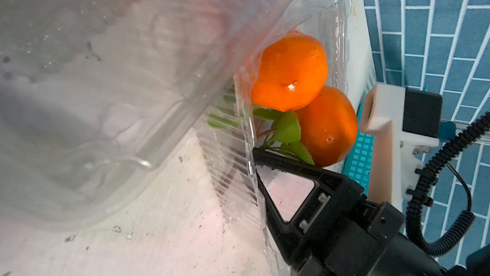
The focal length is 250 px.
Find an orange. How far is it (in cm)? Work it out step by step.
Location: (326, 118)
Edges: (302, 143), (353, 108)
Apparent size = sqrt((353 - 302)^2 + (143 - 108)^2) = 62 px
True size ≈ 4.6 cm
Depth = focal length * true size / apparent size = 250 * 4.6 / 62 = 18.5 cm
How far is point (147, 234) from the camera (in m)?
0.150
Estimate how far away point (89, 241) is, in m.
0.123
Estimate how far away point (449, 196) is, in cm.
68.9
